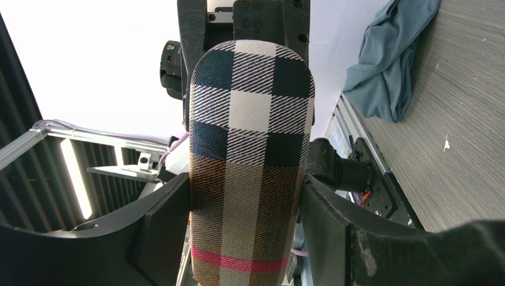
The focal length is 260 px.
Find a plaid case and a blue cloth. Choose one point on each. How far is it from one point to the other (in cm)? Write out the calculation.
Plaid case: at (253, 92), depth: about 11.1 cm
Blue cloth: at (377, 89), depth: about 41.9 cm
Difference in the image plane: about 22.0 cm
Depth difference = 41.9 - 11.1 = 30.8 cm
Total distance = sqrt(difference in the image plane^2 + depth difference^2) = sqrt(22.0^2 + 30.8^2) = 37.9 cm
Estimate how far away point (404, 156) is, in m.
0.406
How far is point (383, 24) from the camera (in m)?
0.411
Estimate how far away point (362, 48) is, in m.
0.446
